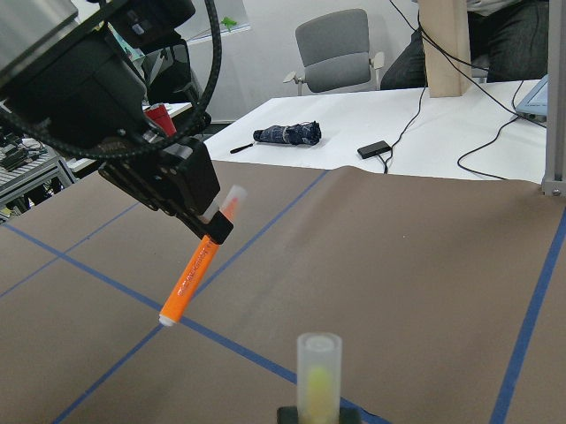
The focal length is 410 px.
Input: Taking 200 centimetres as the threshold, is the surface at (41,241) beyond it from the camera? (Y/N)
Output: N
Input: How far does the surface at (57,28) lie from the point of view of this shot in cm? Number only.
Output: 23.2
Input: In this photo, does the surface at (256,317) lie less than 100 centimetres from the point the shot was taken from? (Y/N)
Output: Y
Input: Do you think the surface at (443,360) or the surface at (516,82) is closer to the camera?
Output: surface at (443,360)
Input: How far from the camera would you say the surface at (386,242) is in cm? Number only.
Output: 55.9
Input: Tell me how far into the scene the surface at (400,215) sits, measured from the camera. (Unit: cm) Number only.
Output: 60.0
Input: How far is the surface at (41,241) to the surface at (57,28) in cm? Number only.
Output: 83.5
